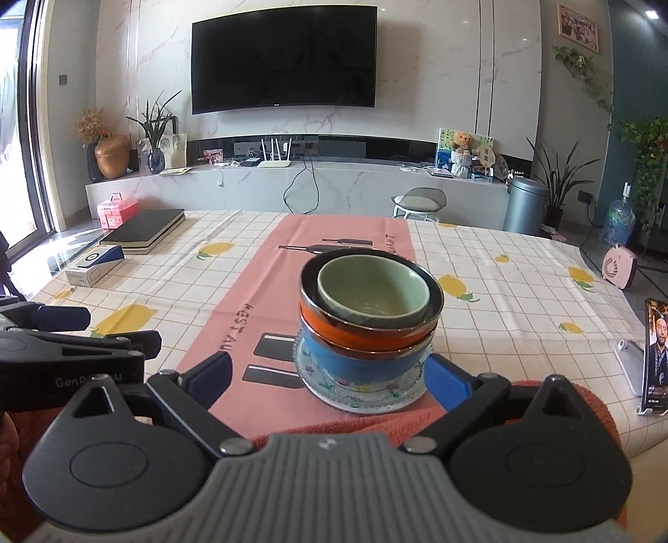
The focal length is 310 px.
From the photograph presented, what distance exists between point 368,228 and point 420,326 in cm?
46.9

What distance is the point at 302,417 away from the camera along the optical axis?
0.269m

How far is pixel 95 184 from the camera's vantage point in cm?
183.1

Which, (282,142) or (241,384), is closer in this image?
(241,384)

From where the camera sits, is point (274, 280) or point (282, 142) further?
point (282, 142)

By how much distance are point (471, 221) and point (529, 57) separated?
1.264 metres

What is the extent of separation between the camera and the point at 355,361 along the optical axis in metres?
0.230

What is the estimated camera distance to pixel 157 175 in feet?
5.863

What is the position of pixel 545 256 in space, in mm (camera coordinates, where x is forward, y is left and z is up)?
(585, -486, 56)

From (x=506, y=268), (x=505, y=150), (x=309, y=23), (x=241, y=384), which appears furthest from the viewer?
(x=505, y=150)

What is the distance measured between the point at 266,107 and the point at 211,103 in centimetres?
36.3

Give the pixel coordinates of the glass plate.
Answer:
(362, 396)

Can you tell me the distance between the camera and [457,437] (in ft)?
0.196

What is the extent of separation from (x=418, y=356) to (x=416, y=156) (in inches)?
75.01

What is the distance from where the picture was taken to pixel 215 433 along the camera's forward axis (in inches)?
2.36

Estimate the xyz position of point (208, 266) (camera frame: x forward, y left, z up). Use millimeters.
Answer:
(511, 207, 25)

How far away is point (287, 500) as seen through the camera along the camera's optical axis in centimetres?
4.1

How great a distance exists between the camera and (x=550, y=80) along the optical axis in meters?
1.402
